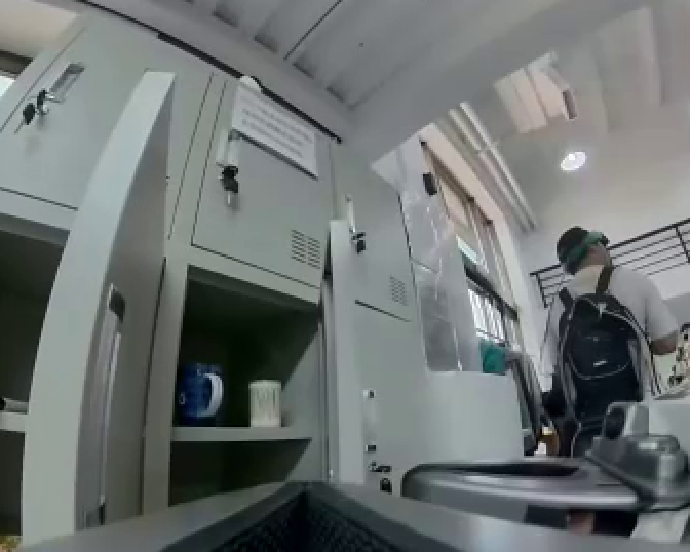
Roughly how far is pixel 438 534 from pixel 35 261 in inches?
18.97

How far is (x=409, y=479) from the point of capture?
0.410 feet

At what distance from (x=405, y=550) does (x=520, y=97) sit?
19.386 feet

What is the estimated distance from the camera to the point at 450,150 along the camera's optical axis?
5123 mm

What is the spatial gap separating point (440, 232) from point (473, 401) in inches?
26.32

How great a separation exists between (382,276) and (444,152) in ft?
16.66

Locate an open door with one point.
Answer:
[120,308]

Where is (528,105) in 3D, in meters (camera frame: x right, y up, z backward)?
(2.944, 2.800, -4.519)

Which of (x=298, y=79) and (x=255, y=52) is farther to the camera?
(x=298, y=79)

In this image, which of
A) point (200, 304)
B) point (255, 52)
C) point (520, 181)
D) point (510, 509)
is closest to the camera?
point (510, 509)

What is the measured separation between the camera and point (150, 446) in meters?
0.26

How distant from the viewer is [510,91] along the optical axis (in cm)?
431.3

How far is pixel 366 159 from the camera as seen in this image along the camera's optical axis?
2032 mm

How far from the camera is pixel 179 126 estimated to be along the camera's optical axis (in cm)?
45.6

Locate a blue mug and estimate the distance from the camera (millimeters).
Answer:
(196,395), 385 millimeters

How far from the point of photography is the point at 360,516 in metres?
0.07

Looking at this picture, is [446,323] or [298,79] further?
[298,79]

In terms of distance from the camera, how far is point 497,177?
19.118 ft

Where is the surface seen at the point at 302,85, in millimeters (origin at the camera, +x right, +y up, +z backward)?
(-212, 1082, -1649)
